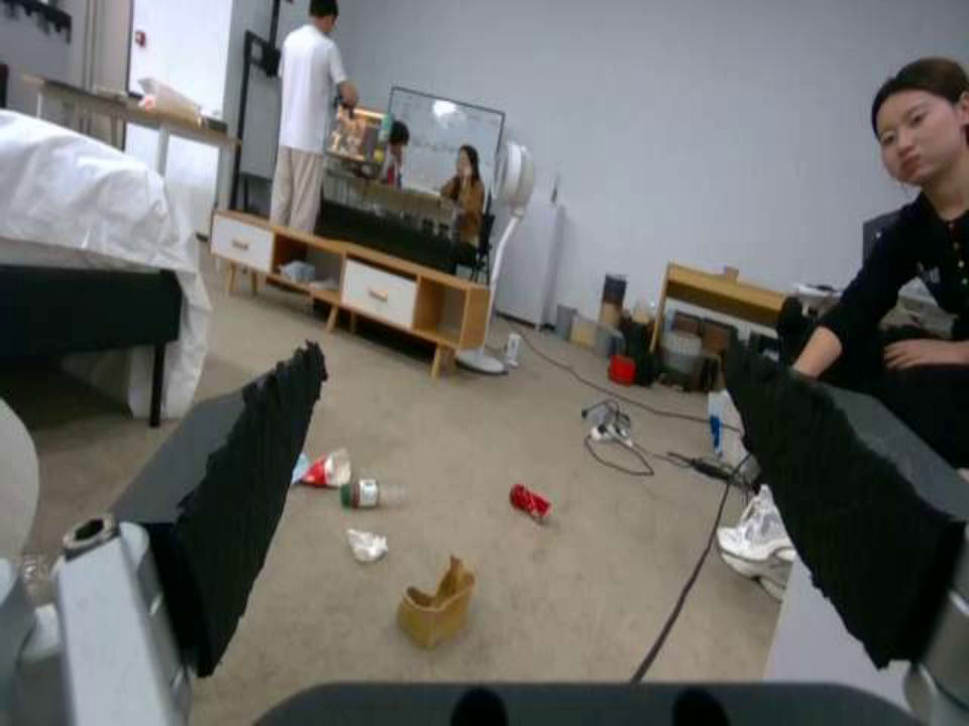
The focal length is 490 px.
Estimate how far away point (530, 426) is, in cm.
229.2
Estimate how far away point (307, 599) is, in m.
0.962
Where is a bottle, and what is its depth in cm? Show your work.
Position in the image: (361, 495)
Edges: (340, 494), (405, 494)
Apparent size = 405 - 340 = 65 px
True size: about 18.5 cm
Depth = focal length * true size / apparent size = 490 * 18.5 / 65 = 139.5 cm
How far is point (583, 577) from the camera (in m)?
1.283
